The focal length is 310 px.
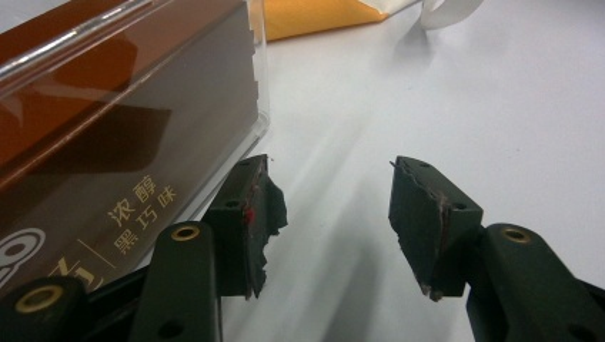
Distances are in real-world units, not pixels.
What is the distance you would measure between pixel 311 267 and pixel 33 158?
86mm

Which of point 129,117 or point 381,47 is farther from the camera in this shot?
point 381,47

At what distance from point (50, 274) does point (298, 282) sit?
7.1 centimetres

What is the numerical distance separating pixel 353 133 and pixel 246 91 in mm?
57

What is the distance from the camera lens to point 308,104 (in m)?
0.163

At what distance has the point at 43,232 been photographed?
0.068 metres

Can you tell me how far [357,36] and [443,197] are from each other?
16.0 centimetres

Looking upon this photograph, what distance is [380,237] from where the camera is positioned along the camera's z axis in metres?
0.122

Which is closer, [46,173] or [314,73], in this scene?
[46,173]

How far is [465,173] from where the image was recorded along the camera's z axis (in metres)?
0.142

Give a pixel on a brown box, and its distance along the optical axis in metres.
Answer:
(107, 143), 0.075 metres

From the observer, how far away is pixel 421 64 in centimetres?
18.8

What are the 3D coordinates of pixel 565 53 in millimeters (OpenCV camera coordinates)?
(171, -77, 200)

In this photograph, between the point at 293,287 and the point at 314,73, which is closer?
the point at 293,287

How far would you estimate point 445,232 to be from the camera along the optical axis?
0.232 feet

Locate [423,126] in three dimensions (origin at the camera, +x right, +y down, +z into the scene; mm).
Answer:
(61, -23, 158)

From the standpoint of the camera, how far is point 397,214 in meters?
0.095

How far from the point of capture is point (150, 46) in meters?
0.076
